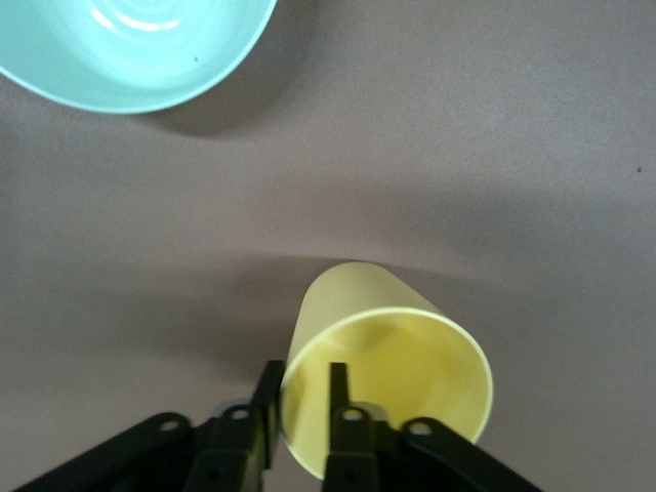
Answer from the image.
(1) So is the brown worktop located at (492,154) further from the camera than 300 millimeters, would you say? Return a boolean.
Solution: False
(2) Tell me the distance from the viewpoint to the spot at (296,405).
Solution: About 147 millimeters.
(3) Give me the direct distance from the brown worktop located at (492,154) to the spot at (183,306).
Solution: About 178 millimeters.
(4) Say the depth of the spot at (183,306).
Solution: About 208 millimeters.
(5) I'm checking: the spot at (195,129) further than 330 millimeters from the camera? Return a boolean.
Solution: False
